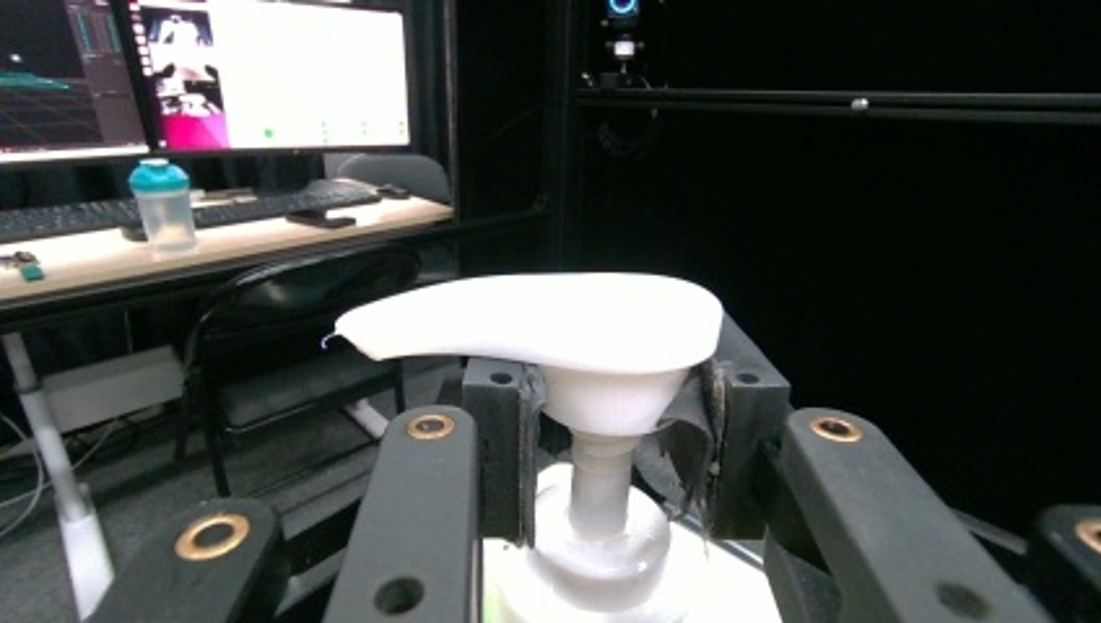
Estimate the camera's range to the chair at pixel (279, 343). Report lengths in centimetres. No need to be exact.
Estimated at 130 cm.
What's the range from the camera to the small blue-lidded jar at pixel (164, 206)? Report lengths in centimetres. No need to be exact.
Close to 99 cm.
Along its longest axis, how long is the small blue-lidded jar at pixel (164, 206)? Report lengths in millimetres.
I make the small blue-lidded jar at pixel (164, 206) about 158 mm.
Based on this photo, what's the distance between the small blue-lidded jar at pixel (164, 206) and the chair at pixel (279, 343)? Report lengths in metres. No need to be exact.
Looks like 0.41 m.
